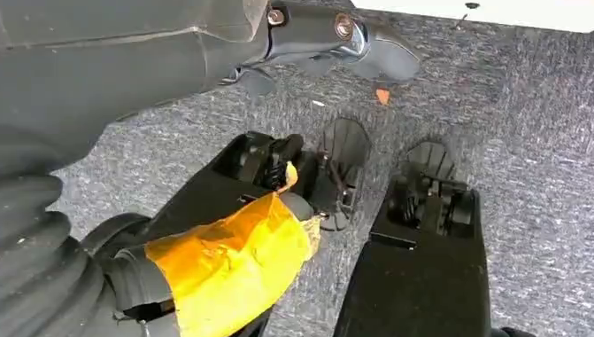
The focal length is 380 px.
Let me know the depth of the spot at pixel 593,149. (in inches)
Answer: ~25 in.
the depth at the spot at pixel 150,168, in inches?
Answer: ~39 in.
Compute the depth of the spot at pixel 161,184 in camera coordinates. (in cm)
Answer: ~99 cm.
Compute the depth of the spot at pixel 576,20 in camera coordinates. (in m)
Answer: ~0.54 m.
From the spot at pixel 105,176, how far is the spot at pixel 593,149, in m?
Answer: ~1.12 m.
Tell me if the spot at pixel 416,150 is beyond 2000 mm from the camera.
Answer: No.
